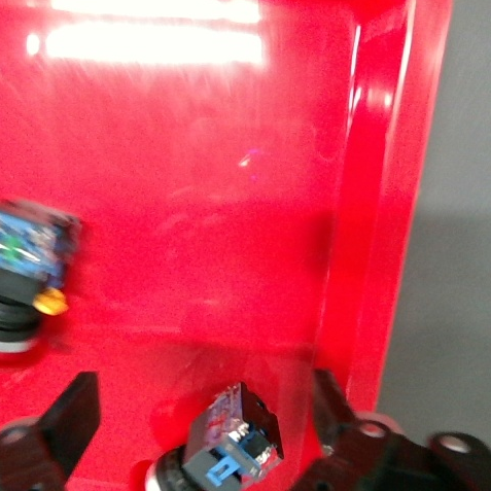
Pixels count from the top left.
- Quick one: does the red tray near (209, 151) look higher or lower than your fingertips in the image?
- higher
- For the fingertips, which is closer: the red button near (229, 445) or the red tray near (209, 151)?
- the red button
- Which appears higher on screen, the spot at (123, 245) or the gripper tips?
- the spot at (123, 245)
